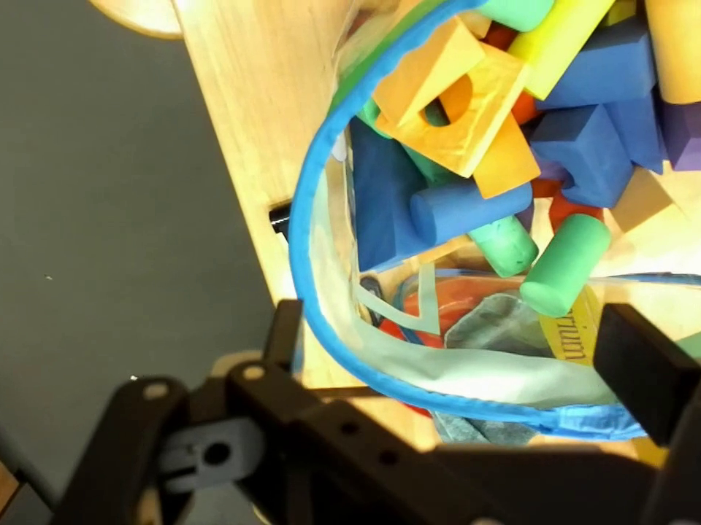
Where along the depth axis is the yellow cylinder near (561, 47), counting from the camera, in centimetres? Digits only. 33.0
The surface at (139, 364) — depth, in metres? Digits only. 2.293
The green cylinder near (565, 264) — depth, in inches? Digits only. 15.4
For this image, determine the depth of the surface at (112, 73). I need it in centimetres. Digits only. 155.4
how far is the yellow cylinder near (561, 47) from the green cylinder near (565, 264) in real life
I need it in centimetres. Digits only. 15.0
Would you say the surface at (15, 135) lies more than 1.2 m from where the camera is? yep
